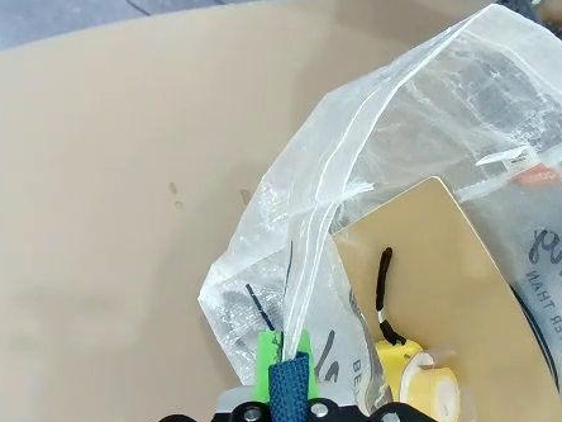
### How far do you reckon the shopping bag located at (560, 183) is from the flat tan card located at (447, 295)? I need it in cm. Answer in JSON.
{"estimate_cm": 8.0}

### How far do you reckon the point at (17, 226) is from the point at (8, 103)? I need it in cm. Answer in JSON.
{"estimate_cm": 11.6}

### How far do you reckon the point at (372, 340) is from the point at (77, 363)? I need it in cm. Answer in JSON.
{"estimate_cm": 23.1}

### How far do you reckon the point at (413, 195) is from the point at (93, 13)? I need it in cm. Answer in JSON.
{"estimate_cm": 156.0}

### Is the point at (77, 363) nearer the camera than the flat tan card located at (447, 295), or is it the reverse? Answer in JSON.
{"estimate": "flat tan card located at (447, 295)"}

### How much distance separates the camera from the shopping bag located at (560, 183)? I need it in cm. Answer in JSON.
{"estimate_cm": 17.5}

